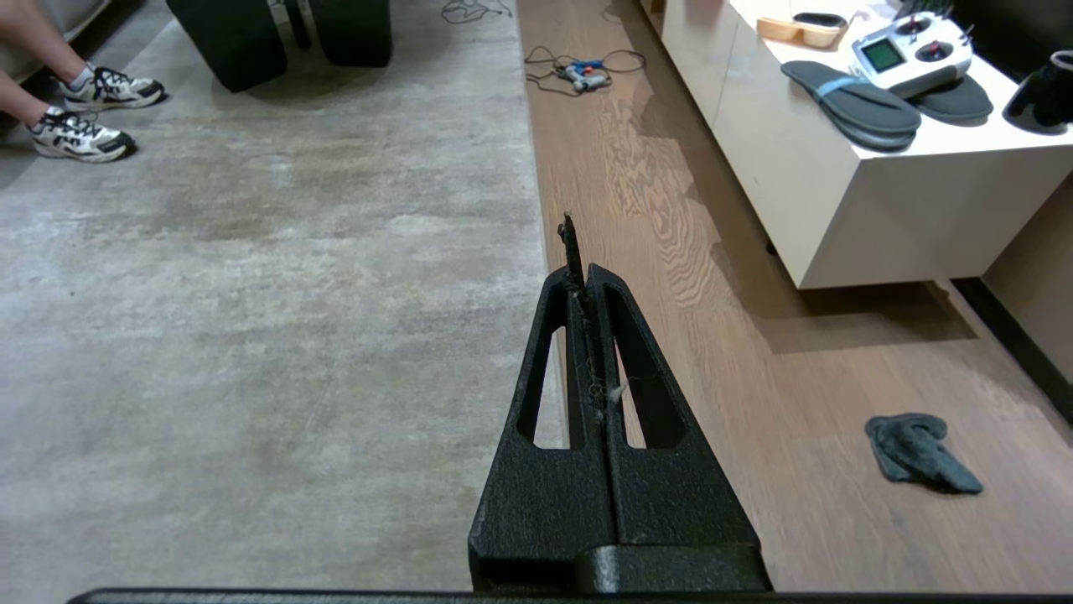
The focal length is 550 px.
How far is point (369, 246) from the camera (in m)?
1.279
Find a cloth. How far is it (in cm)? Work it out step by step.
Location: (917, 454)
Edges: (918, 483), (932, 415)
Span in pixels = √((932 − 918)² + (483 − 415)²) = 69 px
Real span ≈ 11.8 cm
Distance = focal length × real span ÷ span in pixels = 550 × 11.8 ÷ 69 = 94.1 cm
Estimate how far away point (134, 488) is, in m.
0.902
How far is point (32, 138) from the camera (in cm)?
149.6
